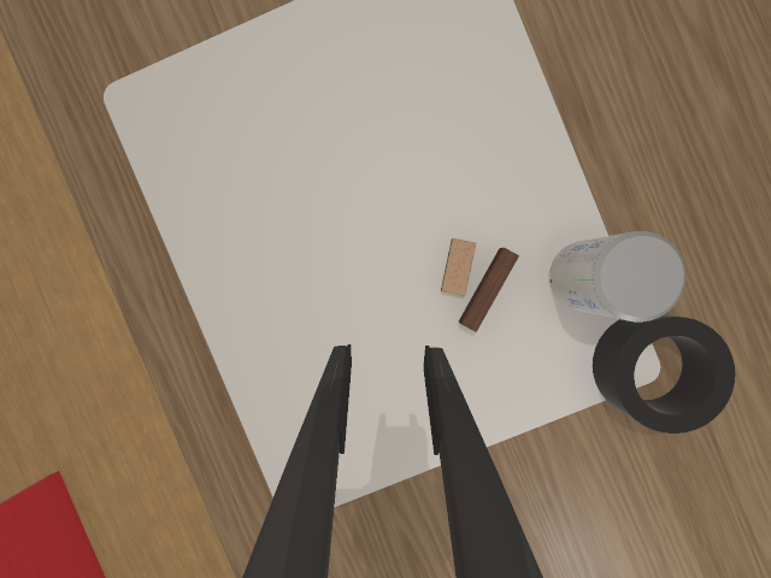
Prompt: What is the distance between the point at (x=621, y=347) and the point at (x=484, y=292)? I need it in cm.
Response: 13.8 cm

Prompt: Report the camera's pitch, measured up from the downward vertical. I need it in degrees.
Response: 3°

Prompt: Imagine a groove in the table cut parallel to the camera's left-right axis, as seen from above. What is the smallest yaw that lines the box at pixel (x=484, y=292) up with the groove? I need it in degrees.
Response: 61°

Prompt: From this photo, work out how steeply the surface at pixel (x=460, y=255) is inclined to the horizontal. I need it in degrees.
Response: 0°

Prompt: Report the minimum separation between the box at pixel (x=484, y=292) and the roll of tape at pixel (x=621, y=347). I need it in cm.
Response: 12.2 cm

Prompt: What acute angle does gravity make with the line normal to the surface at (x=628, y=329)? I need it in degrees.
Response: 89°

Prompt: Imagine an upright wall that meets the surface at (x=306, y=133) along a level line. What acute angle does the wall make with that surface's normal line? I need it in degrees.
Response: 0°

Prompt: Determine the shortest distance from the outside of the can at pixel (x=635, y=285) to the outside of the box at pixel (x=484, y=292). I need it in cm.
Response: 3.9 cm

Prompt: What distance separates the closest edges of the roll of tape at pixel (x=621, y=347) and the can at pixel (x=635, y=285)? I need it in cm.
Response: 2.3 cm

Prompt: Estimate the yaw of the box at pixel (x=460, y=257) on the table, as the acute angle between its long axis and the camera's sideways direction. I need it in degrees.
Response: 78°

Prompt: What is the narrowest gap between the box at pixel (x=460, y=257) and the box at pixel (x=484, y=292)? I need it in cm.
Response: 0.8 cm

